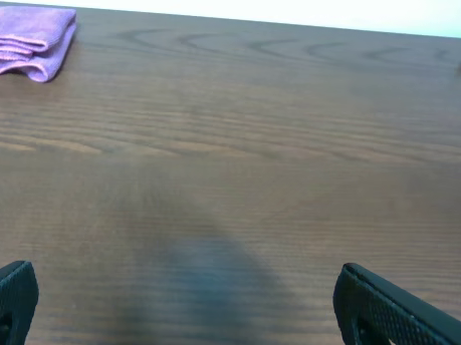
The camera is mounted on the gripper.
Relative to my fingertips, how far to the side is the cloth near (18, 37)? 18.6cm left
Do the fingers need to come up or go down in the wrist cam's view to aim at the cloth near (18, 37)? Up
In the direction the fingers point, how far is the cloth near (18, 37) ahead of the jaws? 32.0cm
